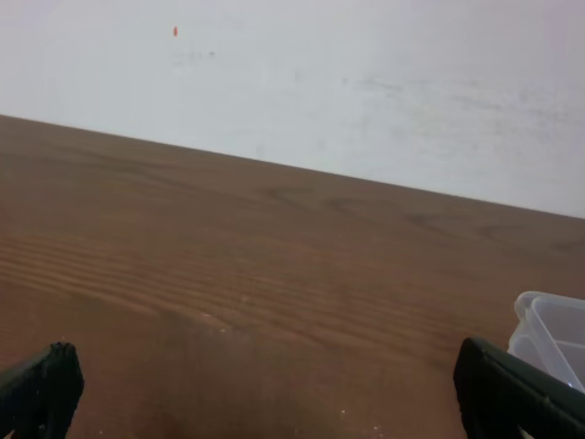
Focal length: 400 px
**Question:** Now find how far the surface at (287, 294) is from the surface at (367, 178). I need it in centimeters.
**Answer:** 30.6 cm

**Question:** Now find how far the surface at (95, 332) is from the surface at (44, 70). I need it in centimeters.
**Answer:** 45.8 cm

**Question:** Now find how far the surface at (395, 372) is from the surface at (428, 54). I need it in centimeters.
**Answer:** 40.4 cm

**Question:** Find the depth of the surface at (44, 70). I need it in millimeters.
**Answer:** Looks like 550 mm.

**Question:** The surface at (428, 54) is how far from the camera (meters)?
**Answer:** About 0.523 m from the camera.

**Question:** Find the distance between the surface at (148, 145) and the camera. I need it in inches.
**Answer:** Roughly 23.2 in.

